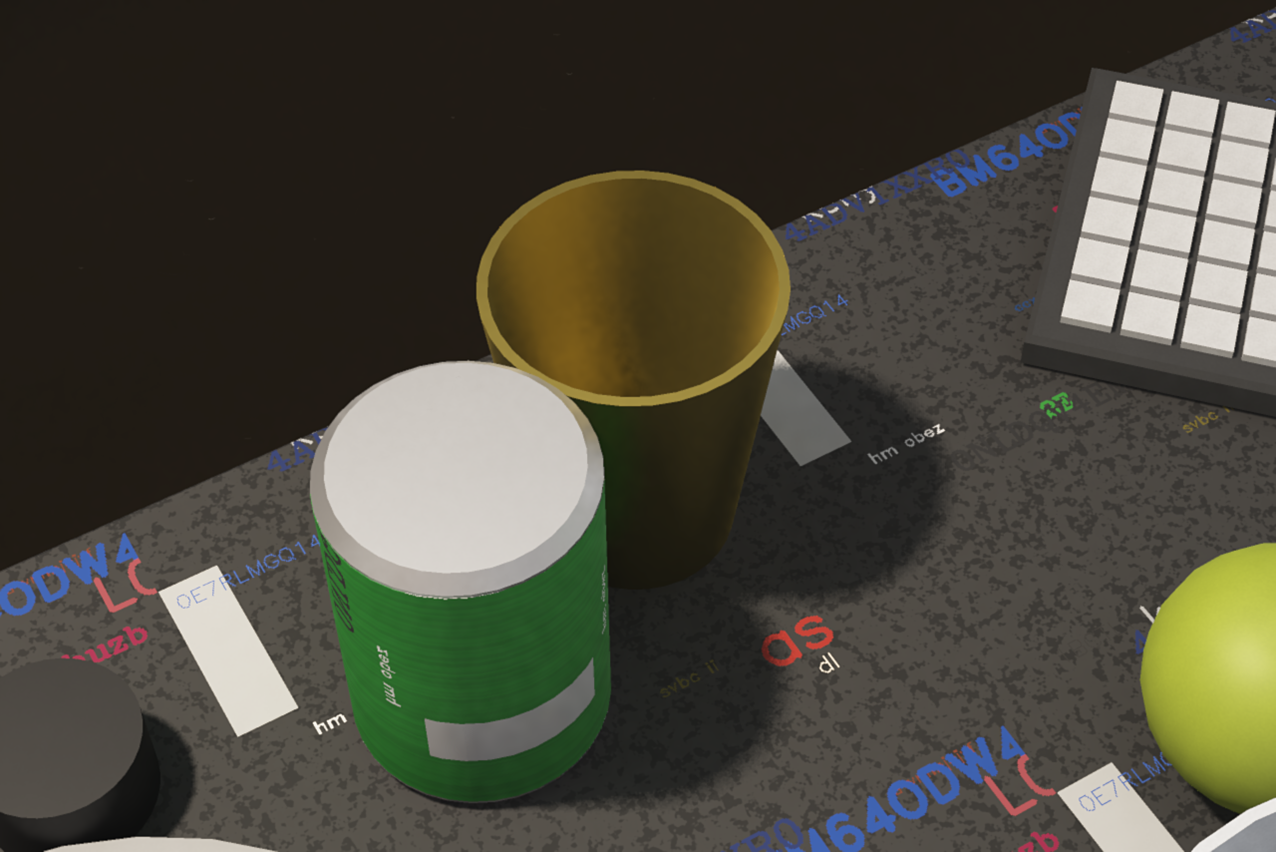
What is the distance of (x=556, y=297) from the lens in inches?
26.46

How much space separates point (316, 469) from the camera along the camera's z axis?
0.584 m

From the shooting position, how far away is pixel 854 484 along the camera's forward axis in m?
0.714

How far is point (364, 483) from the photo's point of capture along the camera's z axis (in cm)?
57.8

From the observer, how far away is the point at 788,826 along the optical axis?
0.641 m

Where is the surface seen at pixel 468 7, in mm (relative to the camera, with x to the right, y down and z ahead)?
(-64, -157, 870)

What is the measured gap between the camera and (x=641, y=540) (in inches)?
26.15

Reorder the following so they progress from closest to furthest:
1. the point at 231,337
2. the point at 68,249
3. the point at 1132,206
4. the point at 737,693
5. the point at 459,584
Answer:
1. the point at 459,584
2. the point at 737,693
3. the point at 1132,206
4. the point at 68,249
5. the point at 231,337

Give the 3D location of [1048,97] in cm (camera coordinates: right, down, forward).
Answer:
(19.7, -15.7, 111.3)

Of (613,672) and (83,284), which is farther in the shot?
(83,284)

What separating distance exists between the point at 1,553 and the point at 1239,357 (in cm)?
50.6

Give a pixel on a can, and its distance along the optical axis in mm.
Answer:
[468, 577], 562 mm

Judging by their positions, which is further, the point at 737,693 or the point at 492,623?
the point at 737,693

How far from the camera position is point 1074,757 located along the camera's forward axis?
65.4 centimetres

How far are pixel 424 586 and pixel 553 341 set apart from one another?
0.453ft

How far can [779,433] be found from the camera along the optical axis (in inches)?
28.60

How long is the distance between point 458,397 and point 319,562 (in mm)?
124

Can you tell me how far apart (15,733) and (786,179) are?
0.520 metres
